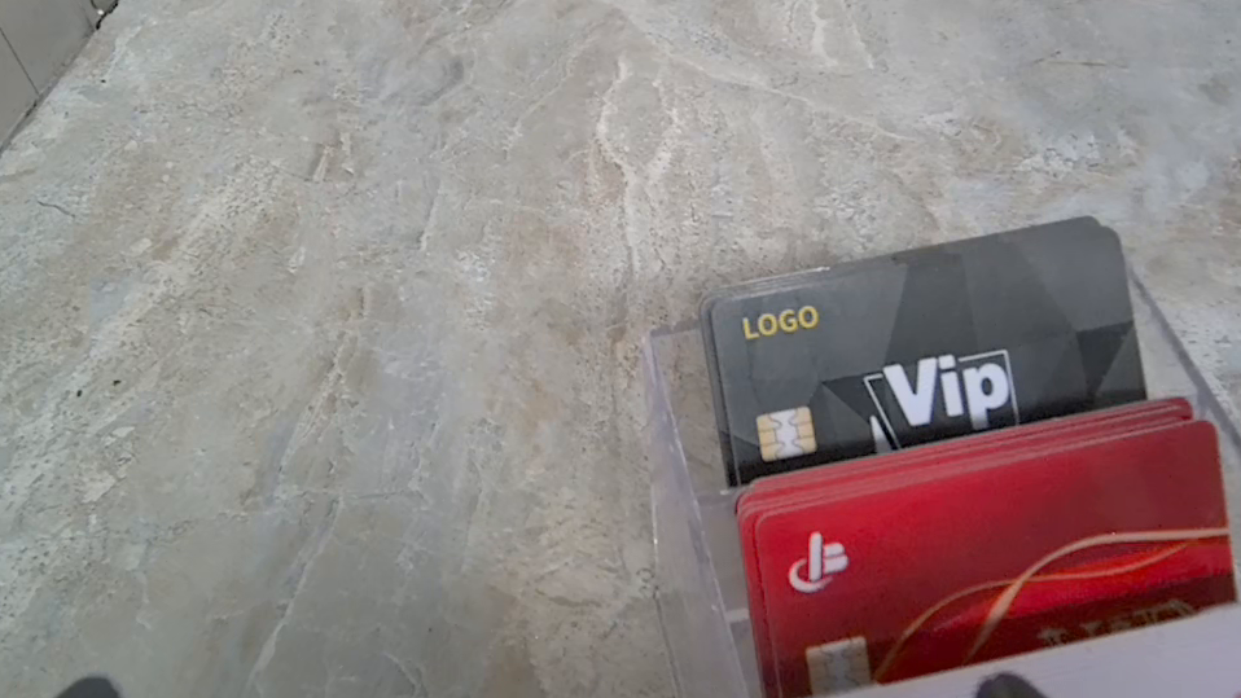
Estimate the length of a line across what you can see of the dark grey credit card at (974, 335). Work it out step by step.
Actual span ~ 8.7 cm
Edges: (715, 389), (1130, 303)
Span in the image = sqrt((1130 - 715)**2 + (389 - 303)**2) = 424 px
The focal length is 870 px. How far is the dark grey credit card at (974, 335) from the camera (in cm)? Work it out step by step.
Distance = focal length * actual span / span in the image = 870 * 8.7 / 424 = 17.9 cm
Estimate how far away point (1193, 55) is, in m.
0.327
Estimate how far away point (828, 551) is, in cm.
15.1
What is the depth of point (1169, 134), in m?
0.299
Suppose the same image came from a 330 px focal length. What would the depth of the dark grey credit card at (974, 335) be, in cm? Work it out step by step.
Distance = focal length * actual span / span in the image = 330 * 8.7 / 424 = 6.8 cm
